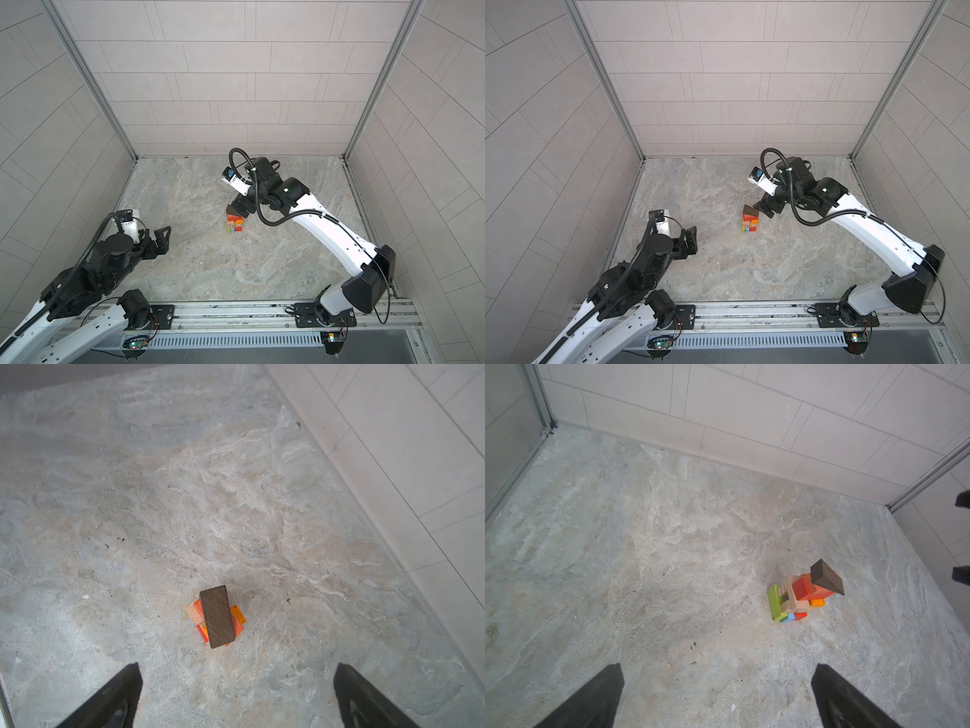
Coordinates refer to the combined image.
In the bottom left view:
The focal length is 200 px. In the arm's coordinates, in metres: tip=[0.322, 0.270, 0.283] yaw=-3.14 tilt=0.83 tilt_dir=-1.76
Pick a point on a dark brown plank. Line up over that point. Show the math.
Dark brown plank: at (218, 616)
Going straight down, the gripper lands at: (200, 650)
Gap right in the image ≈ 0.009 m
Gap up in the image ≈ 0.039 m
Image right, in the arm's axes = (cos(yaw), sin(yaw)) = (cos(-3.14), sin(-3.14)) = (-1.000, -0.002)
Image up, in the arm's axes = (-sin(yaw), cos(yaw)) = (0.002, -1.000)
Move = gap right × image right + gap up × image up = 0.009 × (-1.000, -0.002) + 0.039 × (0.002, -1.000) = (-0.009, -0.039) m
New position = tip + move = (0.322, 0.270) + (-0.009, -0.039) = (0.313, 0.231) m
Distance to move = √((-0.009)² + (-0.039)²) = 0.040 m
Lined up before moving (within 0.02 m)? 0.040 ≥ 0.02, so no
